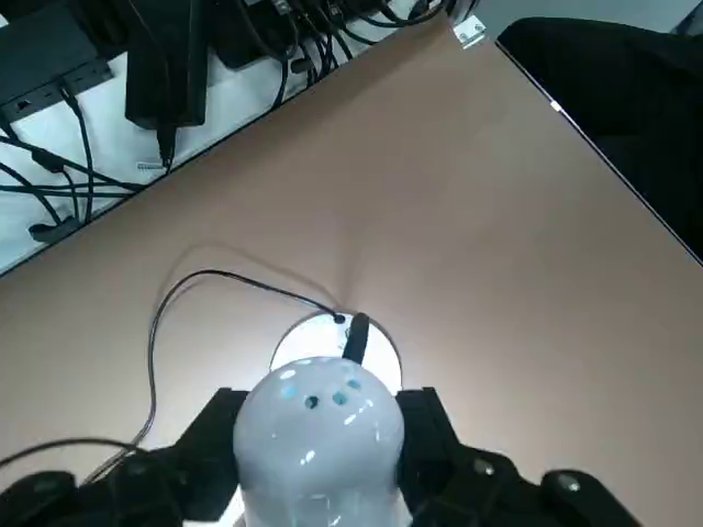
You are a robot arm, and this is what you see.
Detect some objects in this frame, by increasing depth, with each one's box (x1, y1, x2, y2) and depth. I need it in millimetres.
black power adapter: [115, 0, 208, 130]; 467 mm
round white lamp base: [270, 313, 402, 395]; 470 mm

